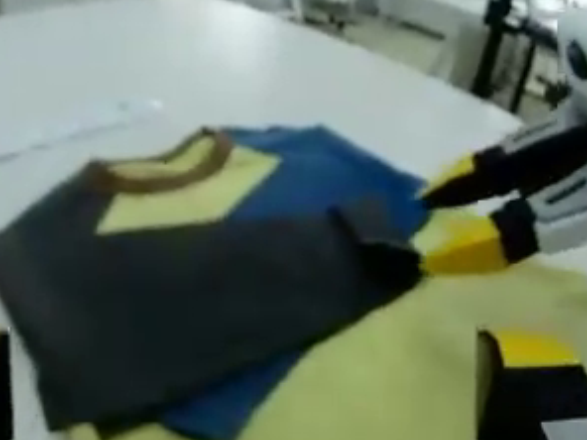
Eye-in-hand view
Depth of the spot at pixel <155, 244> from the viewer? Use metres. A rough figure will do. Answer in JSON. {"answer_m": 0.26}
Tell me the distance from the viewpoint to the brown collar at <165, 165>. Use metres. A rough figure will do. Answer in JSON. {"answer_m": 0.33}
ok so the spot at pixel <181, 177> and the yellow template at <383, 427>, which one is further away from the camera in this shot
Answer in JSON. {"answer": "spot at pixel <181, 177>"}
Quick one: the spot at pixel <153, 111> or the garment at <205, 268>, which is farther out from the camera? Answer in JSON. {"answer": "spot at pixel <153, 111>"}
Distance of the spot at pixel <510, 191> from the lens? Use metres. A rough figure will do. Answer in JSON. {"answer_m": 0.23}
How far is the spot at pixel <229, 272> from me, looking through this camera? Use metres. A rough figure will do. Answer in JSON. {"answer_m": 0.25}
